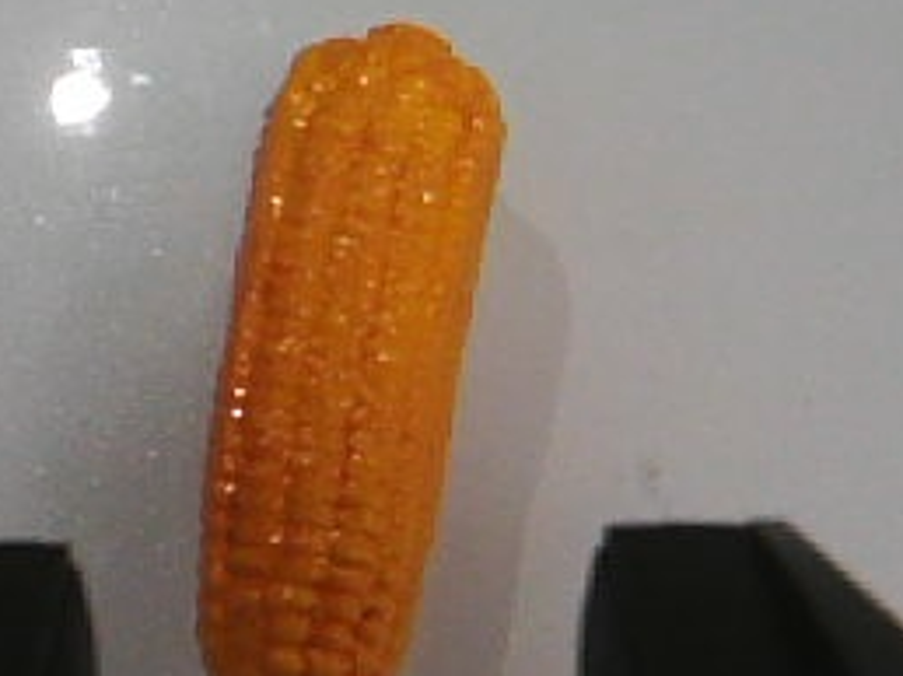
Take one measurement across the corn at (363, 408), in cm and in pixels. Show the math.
Real size ≈ 4.1 cm
Edge pixels: (220, 383), (451, 424)
Size in the image = √((451 − 220)² + (424 − 383)²) = 235 px
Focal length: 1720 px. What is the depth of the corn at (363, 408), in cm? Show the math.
Depth = focal length × real size ÷ size in the image = 1720 × 4.1 ÷ 235 = 30.0 cm
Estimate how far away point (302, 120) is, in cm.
31.4
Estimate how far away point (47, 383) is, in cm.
34.2
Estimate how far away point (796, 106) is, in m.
0.352
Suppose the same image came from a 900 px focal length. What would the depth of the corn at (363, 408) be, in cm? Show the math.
Depth = focal length × real size ÷ size in the image = 900 × 4.1 ÷ 235 = 15.7 cm
